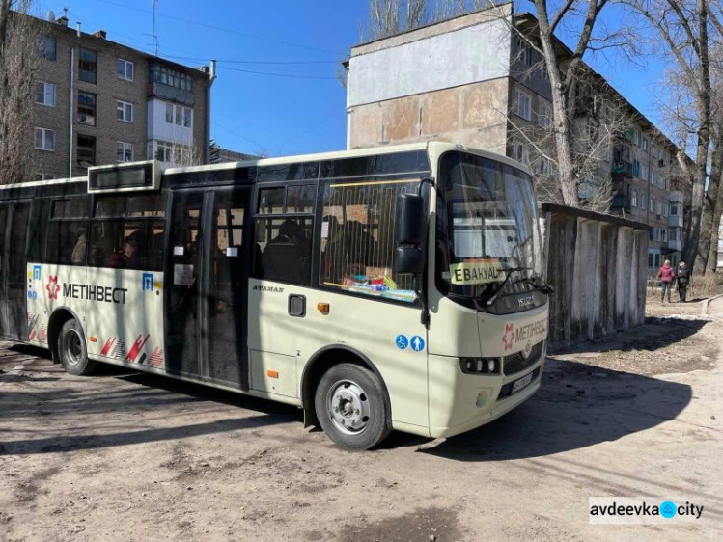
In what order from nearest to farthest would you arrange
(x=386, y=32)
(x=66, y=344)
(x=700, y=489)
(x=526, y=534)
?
(x=526, y=534), (x=700, y=489), (x=66, y=344), (x=386, y=32)

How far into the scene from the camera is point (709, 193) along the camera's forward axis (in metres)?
29.9

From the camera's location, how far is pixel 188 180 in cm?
649

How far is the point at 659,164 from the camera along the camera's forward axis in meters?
60.1

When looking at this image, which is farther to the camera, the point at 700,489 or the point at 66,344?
the point at 66,344

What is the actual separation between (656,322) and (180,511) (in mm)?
14675

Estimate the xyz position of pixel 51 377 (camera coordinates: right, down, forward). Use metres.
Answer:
(-4.36, 1.50, 7.91)

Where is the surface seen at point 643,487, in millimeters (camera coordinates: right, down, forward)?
(2272, 1747, 4529)

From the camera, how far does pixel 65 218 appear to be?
7926 mm

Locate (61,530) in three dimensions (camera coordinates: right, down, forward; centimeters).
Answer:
(-197, 171, 368)

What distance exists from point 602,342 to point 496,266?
25.5 feet

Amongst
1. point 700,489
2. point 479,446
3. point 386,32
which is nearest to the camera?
point 700,489

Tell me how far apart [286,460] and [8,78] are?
23.9 m

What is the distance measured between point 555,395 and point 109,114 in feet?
118

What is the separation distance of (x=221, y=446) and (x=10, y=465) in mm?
1751

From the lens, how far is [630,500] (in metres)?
4.28

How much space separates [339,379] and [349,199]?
5.48 ft

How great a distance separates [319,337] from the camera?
526 centimetres

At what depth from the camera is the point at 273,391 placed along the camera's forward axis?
5.69 meters

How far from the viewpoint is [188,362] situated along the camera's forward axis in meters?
6.37

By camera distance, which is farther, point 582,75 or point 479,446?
point 582,75

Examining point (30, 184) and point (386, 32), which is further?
point (386, 32)

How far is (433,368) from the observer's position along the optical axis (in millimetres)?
4590
